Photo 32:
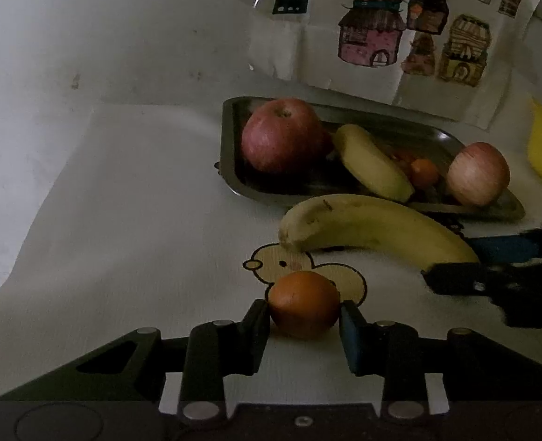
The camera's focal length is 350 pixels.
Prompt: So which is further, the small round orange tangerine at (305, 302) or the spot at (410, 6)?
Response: the spot at (410, 6)

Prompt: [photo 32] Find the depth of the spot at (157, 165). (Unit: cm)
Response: approx. 28.0 centimetres

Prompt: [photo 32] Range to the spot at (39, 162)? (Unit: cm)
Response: approx. 39.2 centimetres

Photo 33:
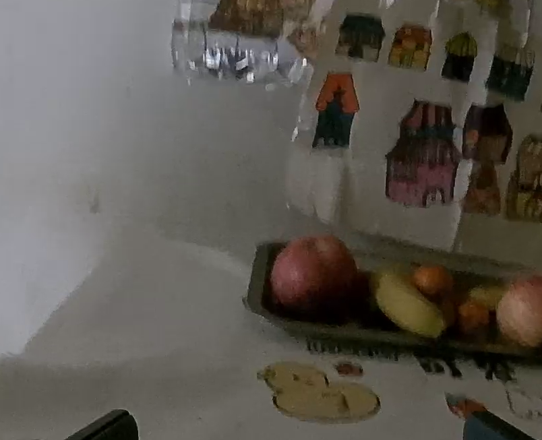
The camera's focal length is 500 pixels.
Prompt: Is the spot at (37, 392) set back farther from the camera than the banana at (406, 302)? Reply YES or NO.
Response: NO

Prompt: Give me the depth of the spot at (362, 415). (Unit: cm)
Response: approx. 26.4 centimetres

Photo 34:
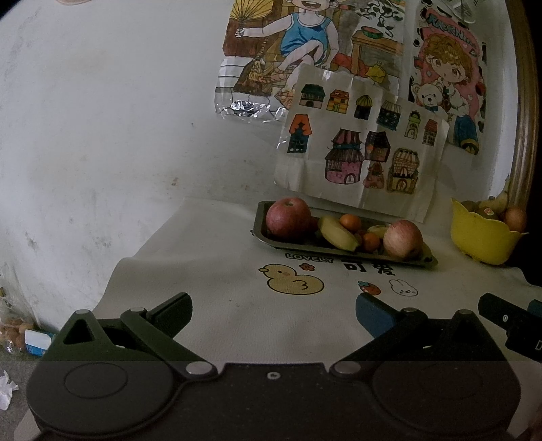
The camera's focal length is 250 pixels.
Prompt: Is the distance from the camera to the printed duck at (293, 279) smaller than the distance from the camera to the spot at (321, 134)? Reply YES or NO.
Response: YES

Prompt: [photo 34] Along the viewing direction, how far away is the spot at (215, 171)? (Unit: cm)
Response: approx. 49.3 centimetres

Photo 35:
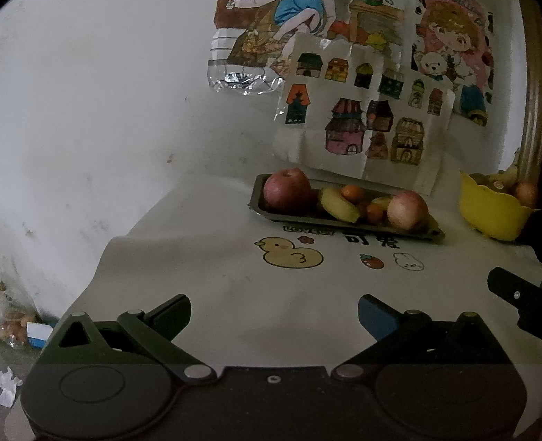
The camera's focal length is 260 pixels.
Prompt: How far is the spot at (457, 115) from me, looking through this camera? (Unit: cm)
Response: approx. 44.9 centimetres

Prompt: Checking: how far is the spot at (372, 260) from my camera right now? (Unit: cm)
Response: approx. 27.9 centimetres

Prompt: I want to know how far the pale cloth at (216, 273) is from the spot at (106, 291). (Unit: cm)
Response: approx. 10.0 centimetres

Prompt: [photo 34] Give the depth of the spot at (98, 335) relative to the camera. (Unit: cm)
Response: approx. 6.6 centimetres

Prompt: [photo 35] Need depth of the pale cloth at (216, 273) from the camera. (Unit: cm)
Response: approx. 22.5 centimetres

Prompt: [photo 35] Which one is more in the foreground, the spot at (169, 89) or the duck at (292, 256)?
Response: the duck at (292, 256)

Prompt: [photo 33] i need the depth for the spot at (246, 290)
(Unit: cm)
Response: approx. 42.9 centimetres

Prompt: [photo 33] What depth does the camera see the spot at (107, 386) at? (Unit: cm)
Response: approx. 25.8 centimetres

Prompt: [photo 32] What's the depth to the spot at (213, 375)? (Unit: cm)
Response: approx. 7.8 centimetres

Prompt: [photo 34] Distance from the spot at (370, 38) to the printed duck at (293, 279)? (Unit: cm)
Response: approx. 51.2 centimetres

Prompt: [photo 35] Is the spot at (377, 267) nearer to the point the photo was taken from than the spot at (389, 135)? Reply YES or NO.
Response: YES

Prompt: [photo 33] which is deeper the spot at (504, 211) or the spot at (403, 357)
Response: the spot at (504, 211)

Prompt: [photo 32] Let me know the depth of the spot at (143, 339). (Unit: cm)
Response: approx. 9.4 centimetres

